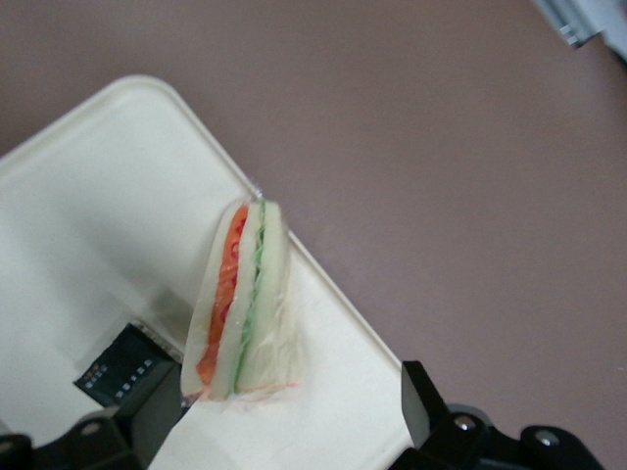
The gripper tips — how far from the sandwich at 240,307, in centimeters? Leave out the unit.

12.8

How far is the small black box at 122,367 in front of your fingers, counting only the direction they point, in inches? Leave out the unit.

4.0

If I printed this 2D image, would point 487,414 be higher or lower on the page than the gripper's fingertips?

lower

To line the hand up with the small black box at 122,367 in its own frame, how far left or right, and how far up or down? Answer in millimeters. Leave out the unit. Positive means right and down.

(-128, 53)

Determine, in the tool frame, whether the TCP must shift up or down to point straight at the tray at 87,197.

up

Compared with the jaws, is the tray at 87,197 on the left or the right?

left

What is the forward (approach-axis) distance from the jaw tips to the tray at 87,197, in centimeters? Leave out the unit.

14.4

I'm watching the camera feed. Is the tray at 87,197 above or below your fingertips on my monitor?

above

